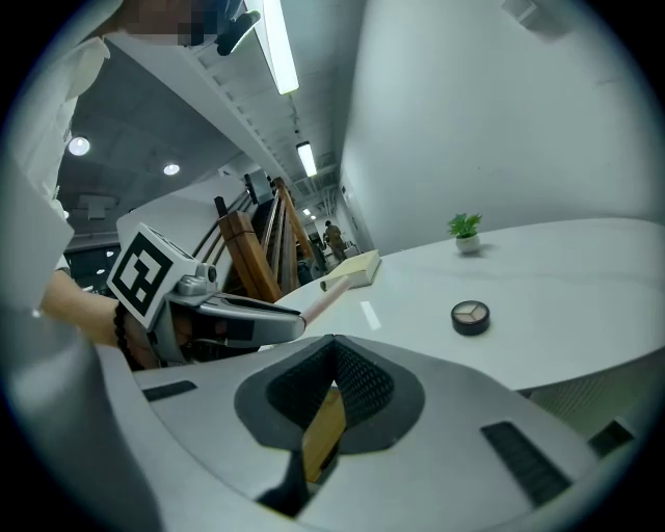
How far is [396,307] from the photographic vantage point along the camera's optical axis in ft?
0.905

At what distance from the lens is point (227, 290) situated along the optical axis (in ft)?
7.214

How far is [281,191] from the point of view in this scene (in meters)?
2.768

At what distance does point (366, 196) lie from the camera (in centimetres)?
227.6

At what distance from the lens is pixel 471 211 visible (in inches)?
24.77

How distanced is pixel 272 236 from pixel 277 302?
4.076 ft

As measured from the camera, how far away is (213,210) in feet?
8.808

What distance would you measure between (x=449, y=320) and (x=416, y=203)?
1.174m

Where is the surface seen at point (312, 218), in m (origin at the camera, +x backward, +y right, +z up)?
(-4.558, -0.727, 1.221)

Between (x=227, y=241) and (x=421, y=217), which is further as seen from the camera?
(x=421, y=217)

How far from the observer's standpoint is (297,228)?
2.958 meters

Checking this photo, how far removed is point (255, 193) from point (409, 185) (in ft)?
16.491

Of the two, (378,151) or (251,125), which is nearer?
(378,151)

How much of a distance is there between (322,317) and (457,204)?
897 mm

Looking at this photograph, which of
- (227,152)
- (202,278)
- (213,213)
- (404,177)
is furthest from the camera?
(227,152)

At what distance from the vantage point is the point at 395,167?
3.851 feet

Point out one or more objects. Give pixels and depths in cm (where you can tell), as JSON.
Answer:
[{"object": "compact", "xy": [470, 315], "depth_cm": 15.2}, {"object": "desk", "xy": [583, 301]}, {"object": "makeup stick", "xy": [326, 294]}]

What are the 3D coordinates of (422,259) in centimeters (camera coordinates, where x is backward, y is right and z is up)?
(-45.0, 26.7, 0.0)
